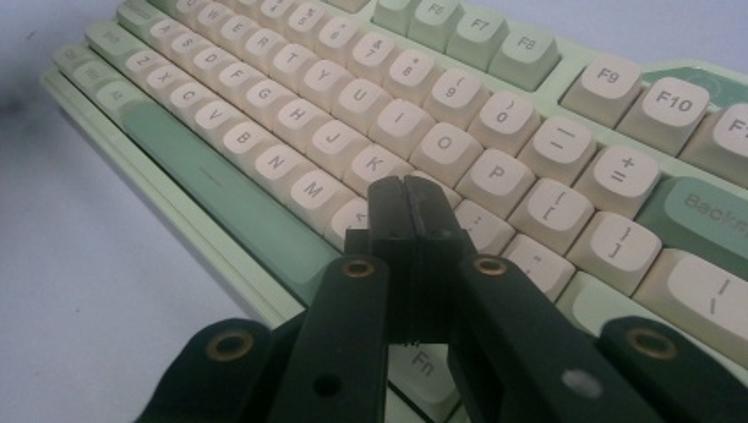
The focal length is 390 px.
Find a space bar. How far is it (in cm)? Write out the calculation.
Location: (276, 238)
Opposite edges: (211, 215), (245, 176)
Size in the image = sqrt((245 - 211)**2 + (215 - 176)**2) = 52 px
Actual size ~ 1.7 cm
Distance from the camera = focal length * actual size / size in the image = 390 * 1.7 / 52 = 12.8 cm
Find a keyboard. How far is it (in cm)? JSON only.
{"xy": [256, 103], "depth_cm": 14.5}
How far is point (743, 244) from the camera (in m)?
0.09
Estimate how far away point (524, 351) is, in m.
0.05
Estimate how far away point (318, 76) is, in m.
0.14
